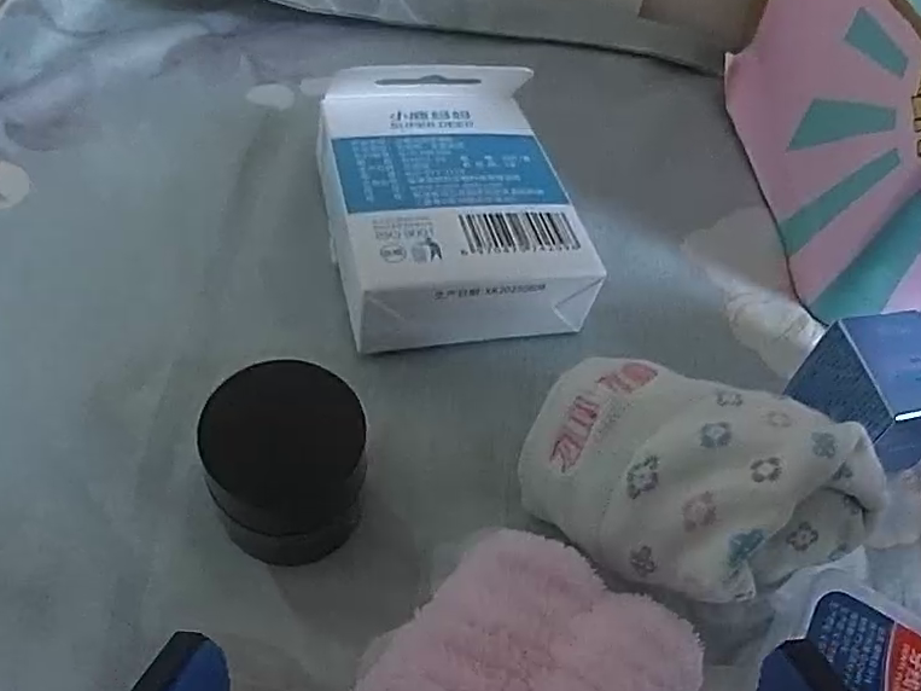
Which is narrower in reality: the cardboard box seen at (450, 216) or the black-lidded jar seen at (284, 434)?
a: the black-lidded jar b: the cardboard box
a
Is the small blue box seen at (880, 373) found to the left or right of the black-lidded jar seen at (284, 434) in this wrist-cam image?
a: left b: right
b
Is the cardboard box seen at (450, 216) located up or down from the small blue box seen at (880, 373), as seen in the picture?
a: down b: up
b
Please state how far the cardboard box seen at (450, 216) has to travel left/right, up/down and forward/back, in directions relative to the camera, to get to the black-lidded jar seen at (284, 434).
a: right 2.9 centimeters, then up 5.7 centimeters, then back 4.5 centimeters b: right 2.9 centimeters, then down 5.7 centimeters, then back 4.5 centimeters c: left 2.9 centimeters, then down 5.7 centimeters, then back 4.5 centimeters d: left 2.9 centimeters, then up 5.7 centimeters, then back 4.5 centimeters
c
